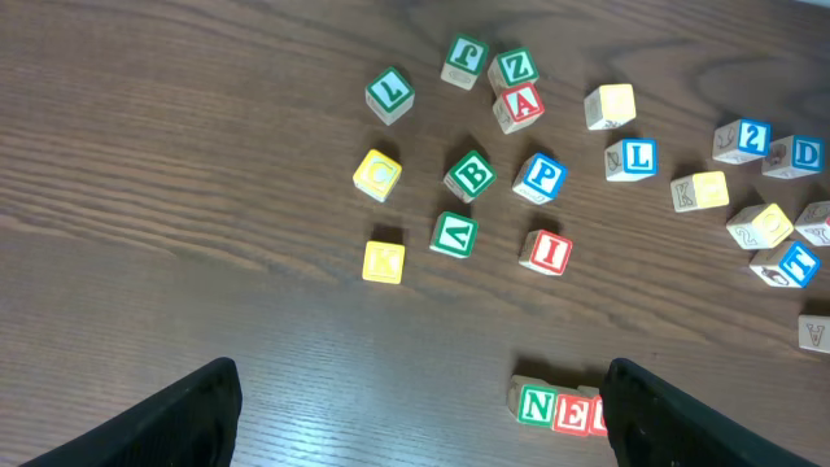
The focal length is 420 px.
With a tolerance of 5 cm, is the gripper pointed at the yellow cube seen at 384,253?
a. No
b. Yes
a
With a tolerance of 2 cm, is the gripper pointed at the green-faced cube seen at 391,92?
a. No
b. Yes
a
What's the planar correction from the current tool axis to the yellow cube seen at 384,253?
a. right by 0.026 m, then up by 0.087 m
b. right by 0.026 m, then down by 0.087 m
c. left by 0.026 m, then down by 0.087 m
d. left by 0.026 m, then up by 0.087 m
c
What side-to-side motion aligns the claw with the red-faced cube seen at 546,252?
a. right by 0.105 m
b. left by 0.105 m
a
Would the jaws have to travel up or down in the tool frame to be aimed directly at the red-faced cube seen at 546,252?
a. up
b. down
b
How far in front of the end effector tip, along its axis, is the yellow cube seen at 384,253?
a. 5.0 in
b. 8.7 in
b
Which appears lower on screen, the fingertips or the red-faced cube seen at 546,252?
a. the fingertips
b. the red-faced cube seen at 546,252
a
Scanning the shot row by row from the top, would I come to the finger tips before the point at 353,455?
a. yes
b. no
a
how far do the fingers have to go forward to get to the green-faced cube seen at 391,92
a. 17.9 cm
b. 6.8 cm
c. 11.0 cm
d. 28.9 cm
d
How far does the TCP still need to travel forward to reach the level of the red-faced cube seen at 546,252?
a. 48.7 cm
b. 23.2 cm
b
